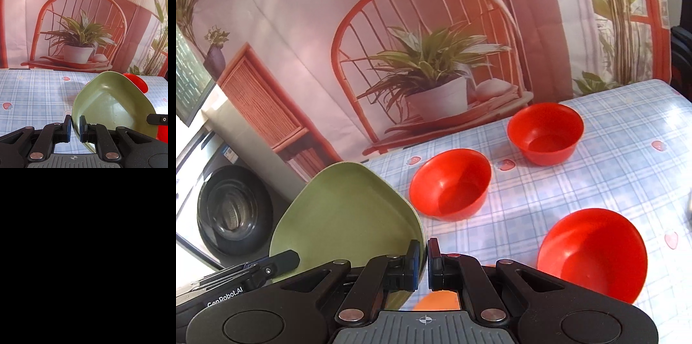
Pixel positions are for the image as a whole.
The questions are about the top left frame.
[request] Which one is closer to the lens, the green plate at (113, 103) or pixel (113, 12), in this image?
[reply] the green plate at (113, 103)
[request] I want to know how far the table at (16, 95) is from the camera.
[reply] 34.6 cm
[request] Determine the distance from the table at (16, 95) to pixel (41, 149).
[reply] 33.5 cm
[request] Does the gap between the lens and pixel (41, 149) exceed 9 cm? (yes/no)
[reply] no
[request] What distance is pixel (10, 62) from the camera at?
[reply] 50.0 cm
